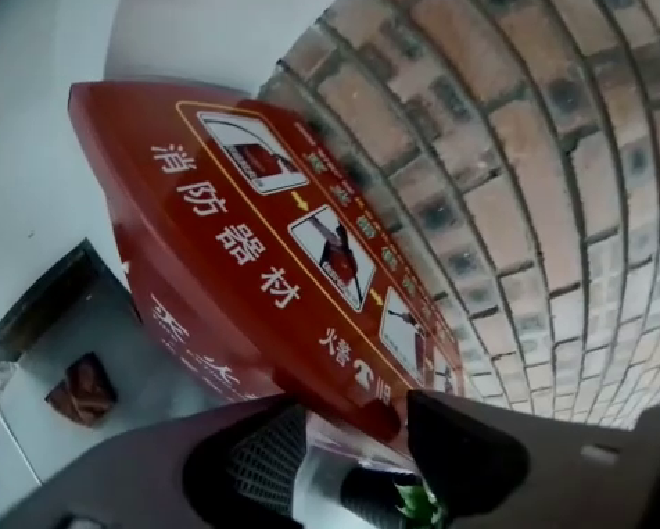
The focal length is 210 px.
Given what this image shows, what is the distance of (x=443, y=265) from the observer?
0.252m

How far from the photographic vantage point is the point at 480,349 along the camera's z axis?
0.299 meters

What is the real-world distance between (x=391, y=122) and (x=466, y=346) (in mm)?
366

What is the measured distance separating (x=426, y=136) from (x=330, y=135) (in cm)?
10.4

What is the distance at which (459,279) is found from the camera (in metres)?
0.251

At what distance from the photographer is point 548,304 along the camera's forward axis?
19.9 cm

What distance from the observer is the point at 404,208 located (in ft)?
0.774

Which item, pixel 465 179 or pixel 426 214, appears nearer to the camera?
pixel 465 179

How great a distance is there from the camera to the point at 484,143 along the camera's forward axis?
0.158m

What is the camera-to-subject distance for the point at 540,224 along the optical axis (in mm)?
164

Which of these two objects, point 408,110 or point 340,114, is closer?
point 408,110

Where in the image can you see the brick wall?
(567,179)

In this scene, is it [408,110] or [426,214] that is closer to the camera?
[408,110]

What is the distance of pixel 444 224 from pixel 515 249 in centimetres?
9.4

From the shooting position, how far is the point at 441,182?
0.200 metres

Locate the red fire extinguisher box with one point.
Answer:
[248, 222]

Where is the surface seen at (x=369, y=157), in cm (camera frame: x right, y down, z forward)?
(4.1, -12.0, 22.0)

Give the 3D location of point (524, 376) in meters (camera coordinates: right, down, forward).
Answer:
(0.405, 0.227, 0.285)

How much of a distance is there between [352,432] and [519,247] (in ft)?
0.860
